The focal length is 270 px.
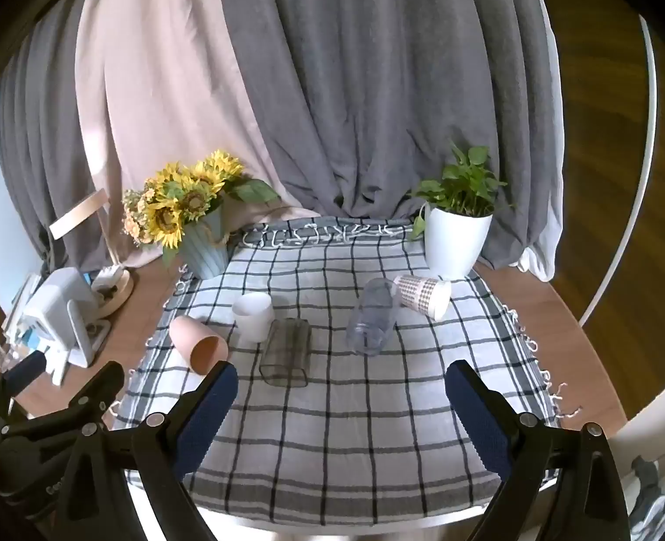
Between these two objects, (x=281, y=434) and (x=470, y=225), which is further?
(x=470, y=225)

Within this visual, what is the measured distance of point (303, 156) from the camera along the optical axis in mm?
560

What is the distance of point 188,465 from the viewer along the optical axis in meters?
0.059

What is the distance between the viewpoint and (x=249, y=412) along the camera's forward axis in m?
0.334

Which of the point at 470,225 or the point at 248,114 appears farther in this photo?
the point at 248,114

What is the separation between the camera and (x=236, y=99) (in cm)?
52.3

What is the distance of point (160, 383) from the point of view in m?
0.368

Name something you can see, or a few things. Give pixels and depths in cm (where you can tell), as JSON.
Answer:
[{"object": "pink cup", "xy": [198, 343]}, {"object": "checked cloth", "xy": [359, 424], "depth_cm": 31.3}, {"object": "sunflower pot", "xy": [204, 248], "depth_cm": 54.1}, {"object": "smoky square glass", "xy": [287, 352]}, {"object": "clear glass", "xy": [372, 322]}, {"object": "patterned paper cup", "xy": [423, 293], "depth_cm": 42.8}]

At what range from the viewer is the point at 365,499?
22.8cm

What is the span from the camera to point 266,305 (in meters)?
0.423

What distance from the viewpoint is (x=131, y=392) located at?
0.346 m

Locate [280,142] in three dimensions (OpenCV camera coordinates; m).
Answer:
(-0.122, -0.297, 0.570)

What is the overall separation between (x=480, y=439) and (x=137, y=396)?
506 millimetres

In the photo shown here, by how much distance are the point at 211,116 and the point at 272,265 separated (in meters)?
0.380

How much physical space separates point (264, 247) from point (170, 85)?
1.624 ft

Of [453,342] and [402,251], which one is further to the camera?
[402,251]

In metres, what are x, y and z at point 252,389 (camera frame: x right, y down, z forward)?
(-0.122, 0.176, 0.365)

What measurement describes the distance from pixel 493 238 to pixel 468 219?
7.05 inches
